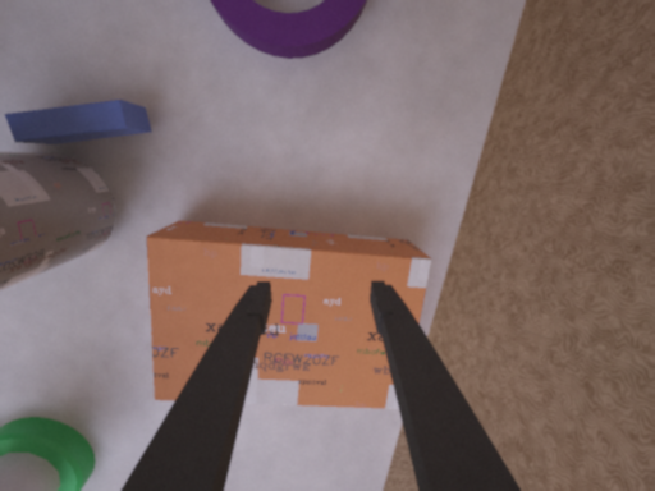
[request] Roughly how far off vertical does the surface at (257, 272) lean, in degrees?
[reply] 90 deg
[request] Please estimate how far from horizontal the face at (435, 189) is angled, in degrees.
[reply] 0 deg
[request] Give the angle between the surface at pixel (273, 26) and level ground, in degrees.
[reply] 0 deg
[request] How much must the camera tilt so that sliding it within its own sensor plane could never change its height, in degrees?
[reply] 16 deg
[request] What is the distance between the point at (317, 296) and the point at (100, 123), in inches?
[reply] 7 in
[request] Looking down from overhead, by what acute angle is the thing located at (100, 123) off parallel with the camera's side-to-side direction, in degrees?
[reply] 7 deg
